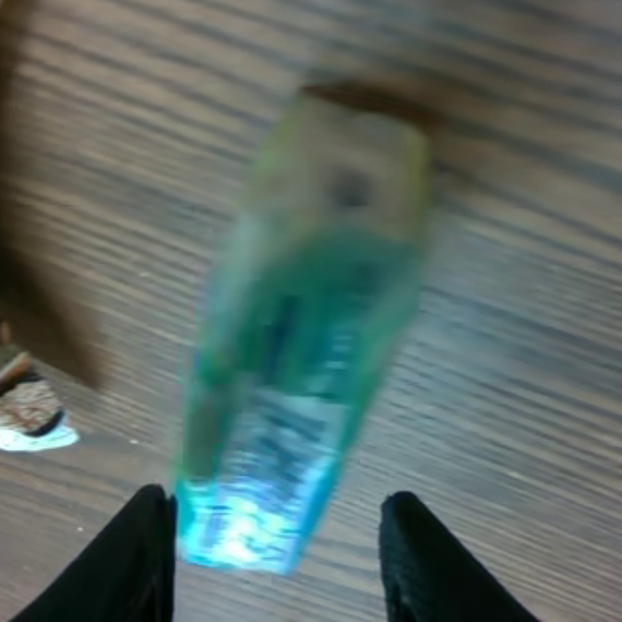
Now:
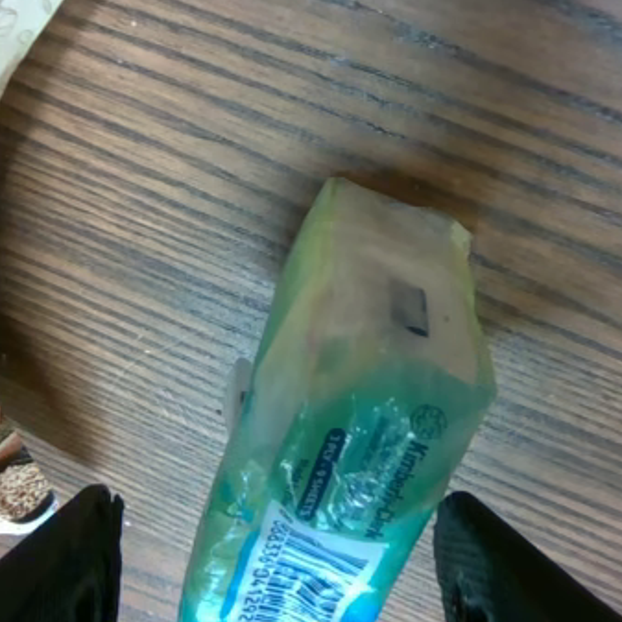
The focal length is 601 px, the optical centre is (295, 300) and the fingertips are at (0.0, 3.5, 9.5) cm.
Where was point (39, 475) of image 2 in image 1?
[49, 392]
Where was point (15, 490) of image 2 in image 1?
[28, 405]
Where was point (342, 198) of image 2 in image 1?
[304, 108]
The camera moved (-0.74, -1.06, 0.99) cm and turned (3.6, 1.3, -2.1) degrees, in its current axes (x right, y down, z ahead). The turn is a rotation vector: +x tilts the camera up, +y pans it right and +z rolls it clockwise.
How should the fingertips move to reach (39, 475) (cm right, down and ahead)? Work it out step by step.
Same point in image 1: (49, 392)
Lens distortion: small
With the camera's turn undone = (49, 392) rotated by (-3.6, -1.3, 2.1) degrees = (26, 423)
Parallax in y = 423 - 475 = -52 px
Pixels from centre = 423 - 300 = 123 px
Depth = (focal length * move down - pixels from centre * move ahead) / parallax = (601 * (-1.06) - 123 * 0.99) / (-52) = (-637.06 - 121.77) / (-52) = -758.83 / (-52) = 14.6 cm
Right of the camera = (x - centre x) * depth / focal length = (39 - 295) * 14.6 / 601 = -6.2 cm
Down from the camera = (y - centre y) * depth / focal length = (475 - 300) * 14.6 / 601 = 4.3 cm
From the fingertips = (right, down, depth) - fingertips = (-6.2, 4.3, 14.6) - (0.0, 3.5, 9.5) = (-6.2, 0.8, 5.1) cm
Would the fingertips close on that exact spot? no
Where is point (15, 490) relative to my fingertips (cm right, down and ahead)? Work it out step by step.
Same point in image 1: (28, 405)
Lens distortion: small
With the camera's turn undone = (28, 405) rotated by (-3.6, -1.3, 2.1) degrees = (4, 435)
Parallax in y = 435 - 490 = -55 px
Pixels from centre = 435 - 300 = 135 px
Depth = (focal length * move down - pixels from centre * move ahead) / parallax = (601 * (-1.06) - 135 * 0.99) / (-55) = (-637.06 - 133.65) / (-55) = -770.71 / (-55) = 14.0 cm
Right of the camera = (x - centre x) * depth / focal length = (15 - 295) * 14.0 / 601 = -6.5 cm
Down from the camera = (y - centre y) * depth / focal length = (490 - 300) * 14.0 / 601 = 4.4 cm
From the fingertips = (right, down, depth) - fingertips = (-6.5, 4.4, 14.0) - (0.0, 3.5, 9.5) = (-6.5, 0.9, 4.5) cm
Would the fingertips close on that exact spot? no
